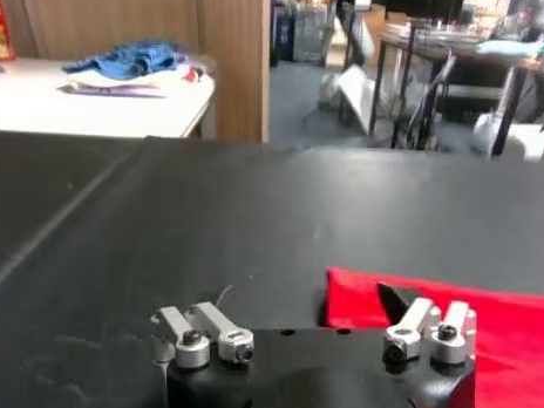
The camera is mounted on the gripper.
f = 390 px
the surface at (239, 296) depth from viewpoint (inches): 11
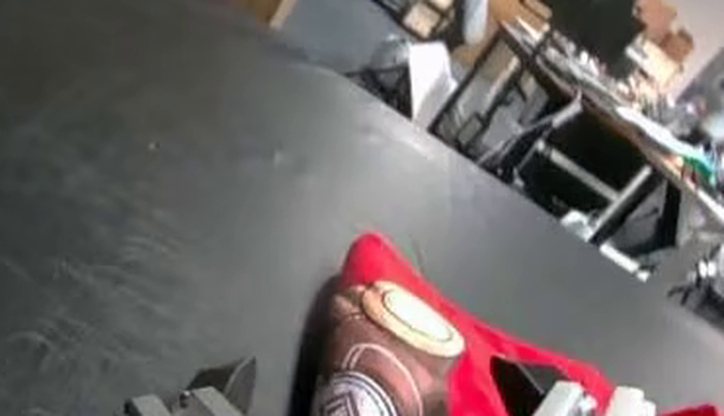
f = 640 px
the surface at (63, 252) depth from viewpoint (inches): 8
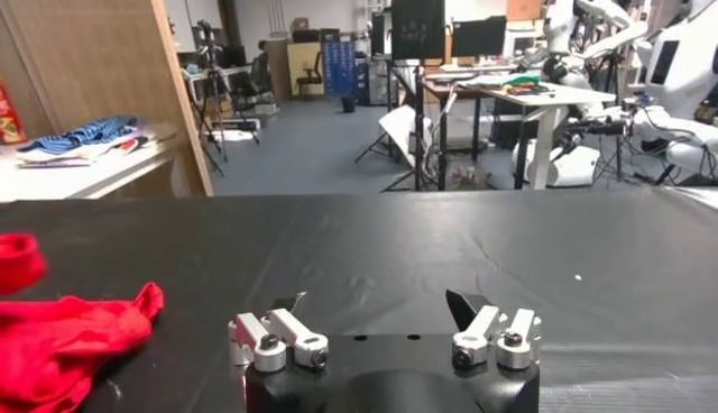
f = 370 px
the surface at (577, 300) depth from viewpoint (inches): 14
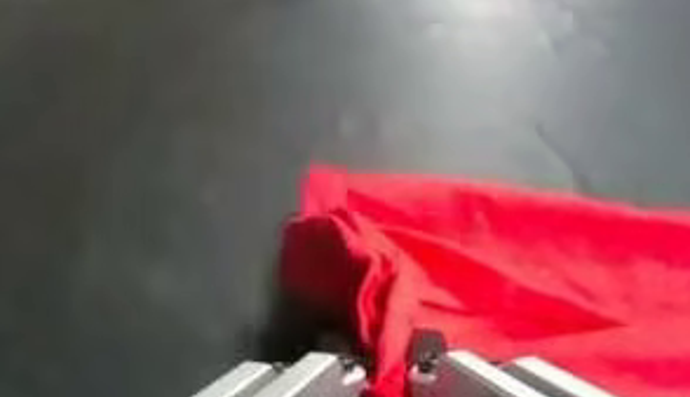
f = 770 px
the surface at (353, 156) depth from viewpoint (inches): 14
